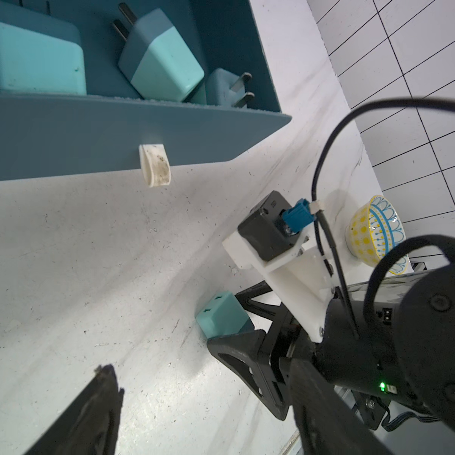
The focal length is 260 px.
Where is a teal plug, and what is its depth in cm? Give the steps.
Location: (158, 63)
Endpoints: (122, 72), (178, 33)
Span in the image = √((178 - 122)² + (72 - 33)²) = 68 px
Actual span ≈ 6.1 cm
Distance = focal length × actual span / span in the image = 260 × 6.1 / 68 = 23.3 cm
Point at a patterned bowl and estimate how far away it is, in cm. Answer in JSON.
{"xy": [368, 242], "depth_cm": 38.6}
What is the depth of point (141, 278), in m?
0.232
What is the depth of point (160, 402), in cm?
21.9
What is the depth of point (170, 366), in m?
0.231
